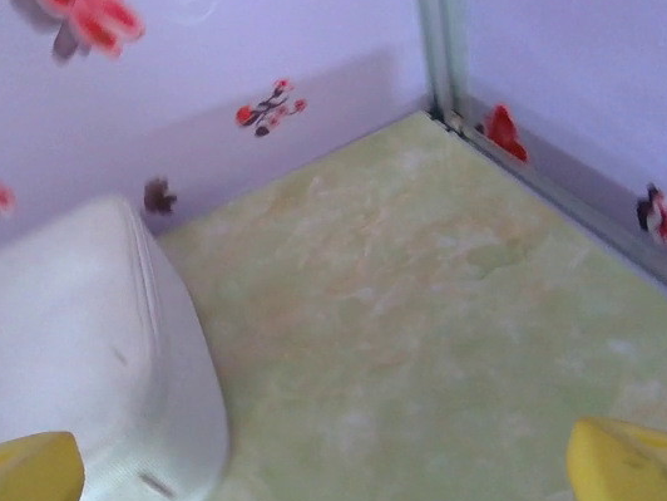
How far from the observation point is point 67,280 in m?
0.30

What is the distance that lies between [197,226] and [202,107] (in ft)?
0.36

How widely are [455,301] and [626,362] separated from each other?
0.337ft

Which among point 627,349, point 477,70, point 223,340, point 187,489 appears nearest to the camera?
point 187,489

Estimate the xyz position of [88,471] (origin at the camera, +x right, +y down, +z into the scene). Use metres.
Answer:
(-0.107, 0.097, 0.206)

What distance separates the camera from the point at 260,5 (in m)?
0.42

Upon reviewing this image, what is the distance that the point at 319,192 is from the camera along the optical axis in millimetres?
455

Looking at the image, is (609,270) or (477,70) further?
(477,70)

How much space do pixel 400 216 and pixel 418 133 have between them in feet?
0.39

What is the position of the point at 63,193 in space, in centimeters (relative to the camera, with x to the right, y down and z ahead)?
(-24.9, -5.2, 43.7)

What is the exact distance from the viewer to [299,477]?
0.899ft

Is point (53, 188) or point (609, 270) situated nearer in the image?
point (609, 270)

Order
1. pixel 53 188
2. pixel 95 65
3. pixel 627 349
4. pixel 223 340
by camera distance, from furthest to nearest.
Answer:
pixel 53 188, pixel 95 65, pixel 223 340, pixel 627 349

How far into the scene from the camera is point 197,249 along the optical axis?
44.3 cm

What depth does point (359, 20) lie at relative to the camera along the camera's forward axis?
45.9cm

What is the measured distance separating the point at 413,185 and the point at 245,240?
0.16 metres

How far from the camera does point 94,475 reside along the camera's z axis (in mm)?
209

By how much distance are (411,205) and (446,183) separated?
0.119 ft

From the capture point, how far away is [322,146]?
517 millimetres

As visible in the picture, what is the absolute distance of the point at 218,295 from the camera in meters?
0.39

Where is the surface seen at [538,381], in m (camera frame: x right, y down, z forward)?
(0.116, 0.074, 0.280)

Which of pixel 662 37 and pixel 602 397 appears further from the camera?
pixel 662 37

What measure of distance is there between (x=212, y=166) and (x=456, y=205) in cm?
24.0
